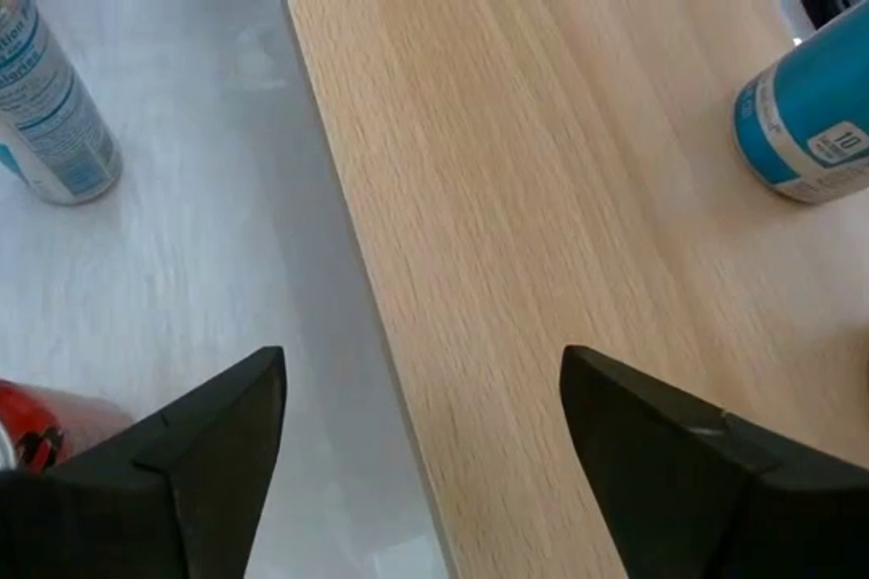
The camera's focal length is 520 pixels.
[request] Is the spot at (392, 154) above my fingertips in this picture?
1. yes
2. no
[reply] 1.
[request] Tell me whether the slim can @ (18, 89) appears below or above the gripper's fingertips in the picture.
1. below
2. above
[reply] 2.
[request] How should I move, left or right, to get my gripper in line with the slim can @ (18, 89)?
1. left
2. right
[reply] 1.
